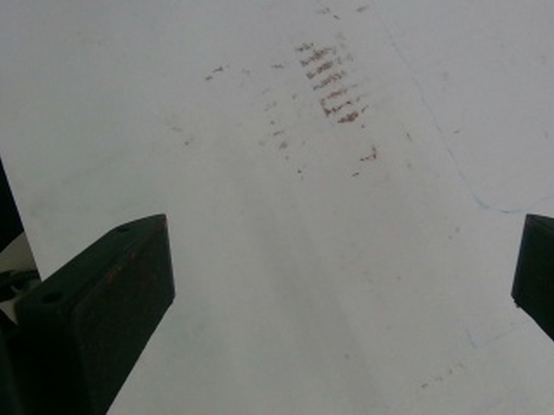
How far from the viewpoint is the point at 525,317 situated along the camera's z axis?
258 millimetres

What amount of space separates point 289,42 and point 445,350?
25.7cm

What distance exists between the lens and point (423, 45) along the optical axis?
295 mm

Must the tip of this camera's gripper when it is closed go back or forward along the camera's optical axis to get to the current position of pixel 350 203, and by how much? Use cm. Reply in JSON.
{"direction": "forward", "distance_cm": 16.1}

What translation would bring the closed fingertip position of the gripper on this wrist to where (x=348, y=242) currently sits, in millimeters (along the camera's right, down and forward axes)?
(34, 19, 156)

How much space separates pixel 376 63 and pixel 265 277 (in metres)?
0.187

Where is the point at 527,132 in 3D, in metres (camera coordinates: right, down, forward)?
(0.200, -0.060, 0.283)

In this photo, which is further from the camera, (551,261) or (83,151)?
(83,151)

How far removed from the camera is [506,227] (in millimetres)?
270

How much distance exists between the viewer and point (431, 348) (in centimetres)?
25.4

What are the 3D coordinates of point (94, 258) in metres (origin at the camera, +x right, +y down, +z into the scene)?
(-0.034, 0.010, 0.074)

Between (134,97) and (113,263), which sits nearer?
(113,263)

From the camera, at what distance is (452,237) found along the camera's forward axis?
10.56 inches

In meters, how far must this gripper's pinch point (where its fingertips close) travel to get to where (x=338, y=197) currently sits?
0.164

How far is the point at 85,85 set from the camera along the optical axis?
28.6 centimetres

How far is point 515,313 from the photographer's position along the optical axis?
25.9cm

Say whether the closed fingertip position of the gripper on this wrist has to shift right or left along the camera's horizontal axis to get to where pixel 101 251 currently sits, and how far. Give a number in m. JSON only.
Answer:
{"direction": "left", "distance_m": 0.052}

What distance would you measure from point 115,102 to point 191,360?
0.625 ft

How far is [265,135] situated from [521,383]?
0.836ft

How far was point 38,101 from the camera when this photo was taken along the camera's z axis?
284mm

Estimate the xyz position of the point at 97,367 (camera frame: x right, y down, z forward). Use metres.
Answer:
(-0.030, 0.027, 0.066)

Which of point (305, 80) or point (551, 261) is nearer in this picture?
point (551, 261)

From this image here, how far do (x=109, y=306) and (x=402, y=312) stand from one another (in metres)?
0.230

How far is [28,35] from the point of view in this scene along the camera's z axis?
29.3 cm

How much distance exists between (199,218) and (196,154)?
47 millimetres
